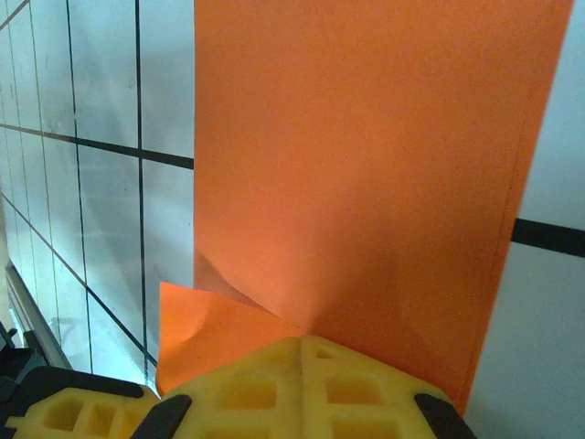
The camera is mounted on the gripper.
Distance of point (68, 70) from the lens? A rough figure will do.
The depth is 22cm.
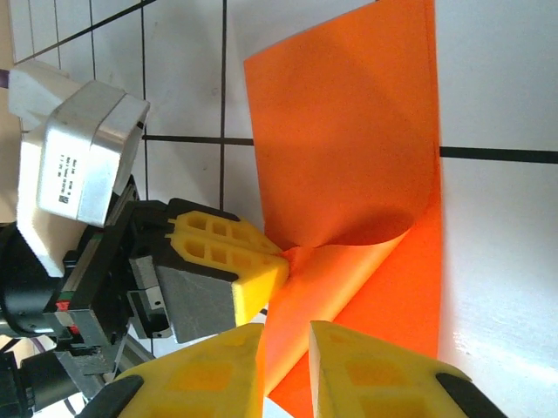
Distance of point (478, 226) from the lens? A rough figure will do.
The depth is 12cm.
